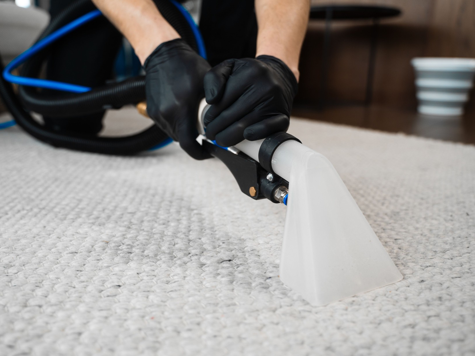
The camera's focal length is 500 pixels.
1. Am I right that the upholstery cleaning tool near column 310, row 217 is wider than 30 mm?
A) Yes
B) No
A
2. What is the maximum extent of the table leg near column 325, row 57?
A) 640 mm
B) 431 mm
B
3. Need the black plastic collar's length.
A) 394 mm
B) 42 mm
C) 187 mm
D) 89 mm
B
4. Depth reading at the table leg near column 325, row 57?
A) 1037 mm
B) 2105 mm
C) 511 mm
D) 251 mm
B
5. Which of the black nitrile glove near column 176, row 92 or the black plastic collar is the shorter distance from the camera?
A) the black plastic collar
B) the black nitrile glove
A
